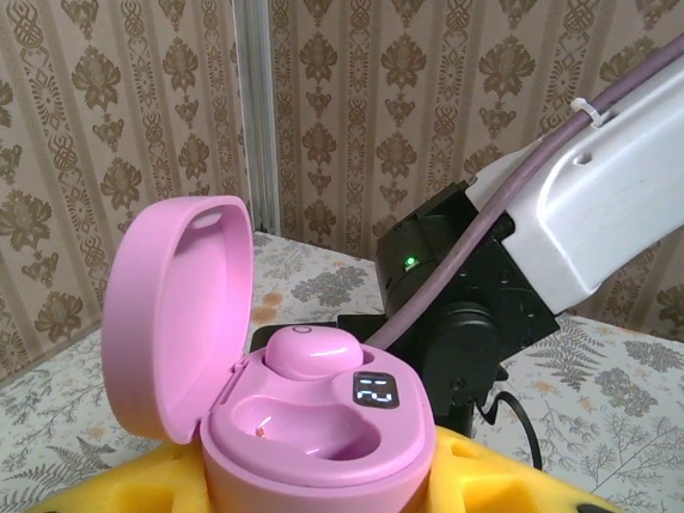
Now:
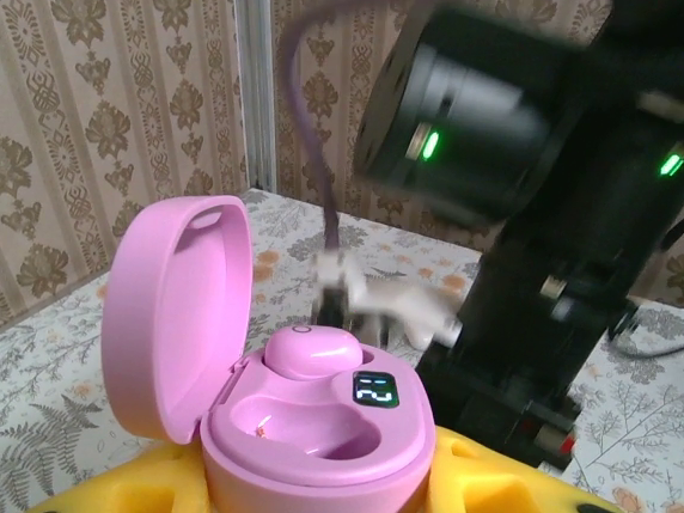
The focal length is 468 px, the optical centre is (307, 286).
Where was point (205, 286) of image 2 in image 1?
moved
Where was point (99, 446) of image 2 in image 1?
hidden
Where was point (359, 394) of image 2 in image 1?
moved
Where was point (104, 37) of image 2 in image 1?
[118, 101]
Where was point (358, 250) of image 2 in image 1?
[358, 290]
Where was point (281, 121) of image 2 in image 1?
[283, 168]
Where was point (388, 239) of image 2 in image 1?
hidden
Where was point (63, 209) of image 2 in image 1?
[79, 258]
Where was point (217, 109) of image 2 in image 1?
[222, 159]
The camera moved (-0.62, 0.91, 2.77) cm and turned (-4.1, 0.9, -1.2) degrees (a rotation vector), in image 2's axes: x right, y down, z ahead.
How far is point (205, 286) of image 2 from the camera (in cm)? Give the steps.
Match in image 1: it moved, so can't triangulate
Depth by eye ≈ 10.0 cm
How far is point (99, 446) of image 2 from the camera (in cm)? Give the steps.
Match in image 1: hidden, so can't triangulate
Depth by eye ≈ 39.9 cm
